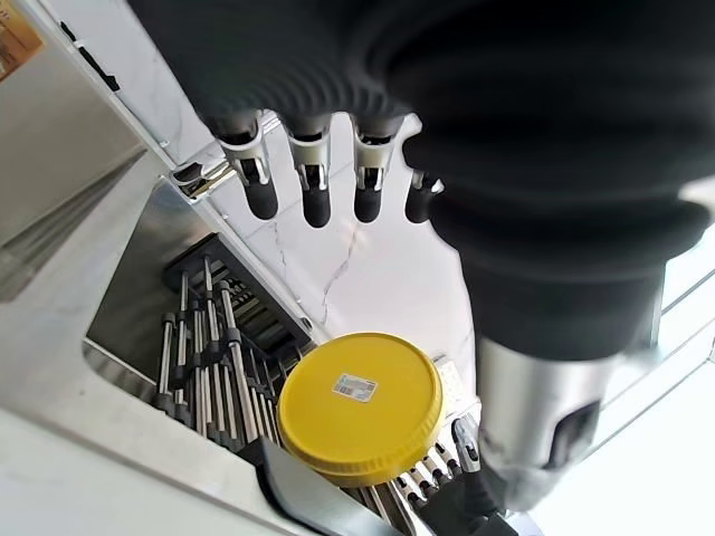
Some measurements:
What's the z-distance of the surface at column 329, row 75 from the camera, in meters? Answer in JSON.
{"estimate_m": 0.065}

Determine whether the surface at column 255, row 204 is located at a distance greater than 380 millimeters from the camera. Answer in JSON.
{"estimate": false}

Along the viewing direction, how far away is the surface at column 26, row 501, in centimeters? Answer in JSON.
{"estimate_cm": 7.7}

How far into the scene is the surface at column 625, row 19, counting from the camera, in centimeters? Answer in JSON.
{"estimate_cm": 3.6}

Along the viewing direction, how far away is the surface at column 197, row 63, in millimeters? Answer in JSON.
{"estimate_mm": 69}

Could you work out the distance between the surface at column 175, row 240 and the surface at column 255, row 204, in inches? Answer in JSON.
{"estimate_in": 11.3}

